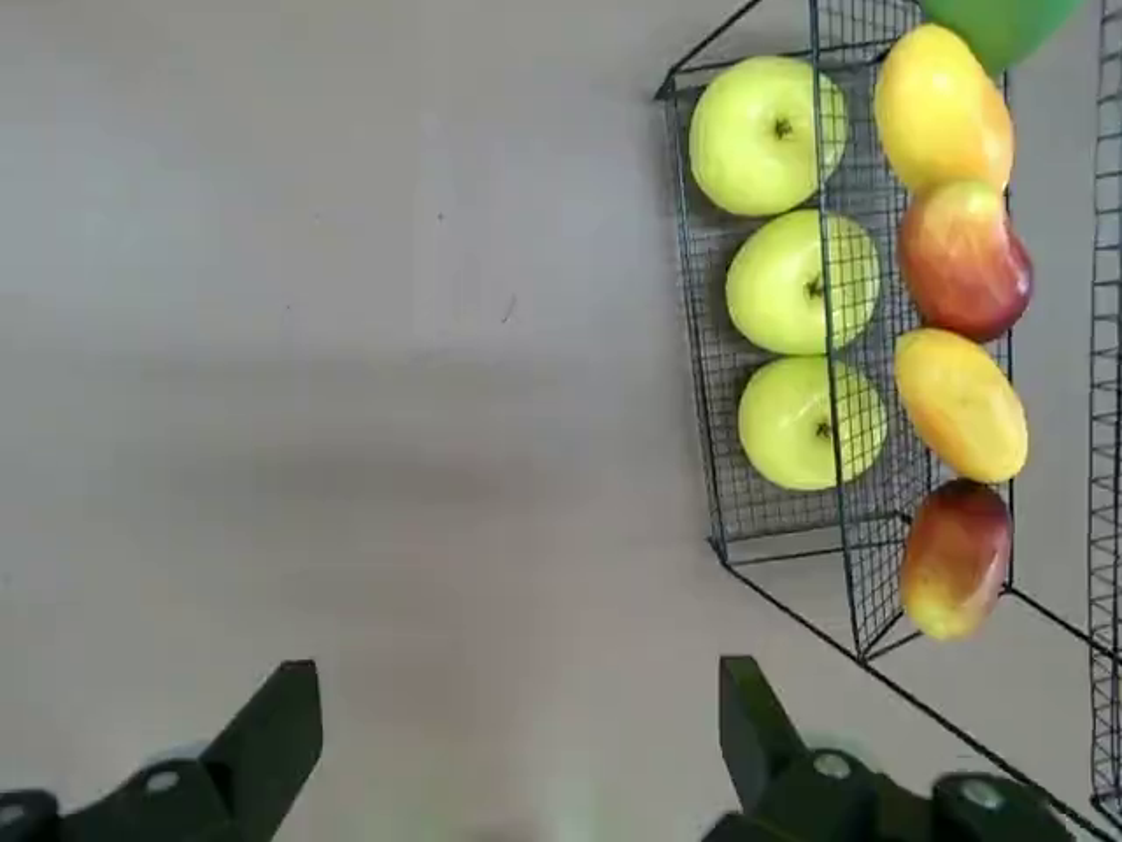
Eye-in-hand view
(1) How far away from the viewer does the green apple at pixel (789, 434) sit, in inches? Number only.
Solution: 20.3
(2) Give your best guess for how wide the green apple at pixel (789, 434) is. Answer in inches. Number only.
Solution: 4.3
